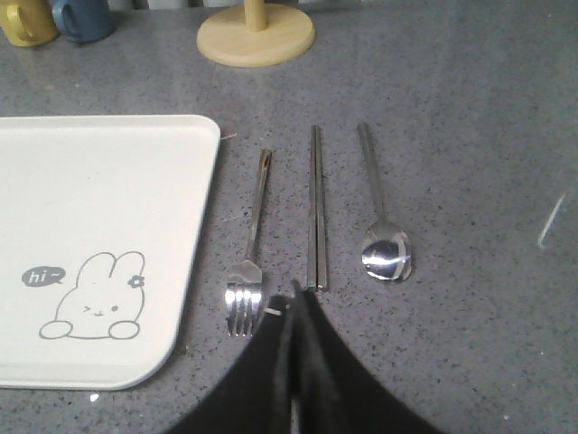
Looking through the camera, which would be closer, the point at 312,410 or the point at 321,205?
the point at 312,410

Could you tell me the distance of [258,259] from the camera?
33.4cm

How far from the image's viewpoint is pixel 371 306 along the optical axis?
0.990 ft

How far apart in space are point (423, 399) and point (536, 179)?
21.8cm

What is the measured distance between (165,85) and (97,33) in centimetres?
16.4

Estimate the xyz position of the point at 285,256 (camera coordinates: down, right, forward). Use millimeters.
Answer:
(37, 0, 334)

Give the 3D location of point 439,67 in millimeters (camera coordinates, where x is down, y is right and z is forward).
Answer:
(-155, 171, 498)

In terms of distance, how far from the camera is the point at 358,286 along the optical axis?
1.028ft

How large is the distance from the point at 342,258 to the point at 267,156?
5.07 inches

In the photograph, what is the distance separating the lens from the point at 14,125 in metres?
0.454

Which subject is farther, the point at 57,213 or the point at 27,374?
the point at 57,213

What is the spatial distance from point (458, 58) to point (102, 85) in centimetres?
40.6

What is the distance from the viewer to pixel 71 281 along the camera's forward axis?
326 millimetres

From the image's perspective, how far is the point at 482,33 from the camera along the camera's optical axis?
0.544 metres

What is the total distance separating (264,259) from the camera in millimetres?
333

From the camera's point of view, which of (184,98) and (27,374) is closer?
(27,374)

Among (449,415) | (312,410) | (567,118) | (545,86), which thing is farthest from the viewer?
(545,86)

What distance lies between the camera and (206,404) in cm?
6.9

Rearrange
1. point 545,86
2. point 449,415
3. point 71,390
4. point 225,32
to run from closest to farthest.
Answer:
point 449,415, point 71,390, point 545,86, point 225,32

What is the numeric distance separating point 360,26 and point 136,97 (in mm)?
295

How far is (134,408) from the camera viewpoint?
0.266m

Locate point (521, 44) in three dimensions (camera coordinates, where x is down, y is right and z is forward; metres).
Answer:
(-0.188, 0.274, 0.522)

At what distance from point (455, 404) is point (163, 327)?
186mm
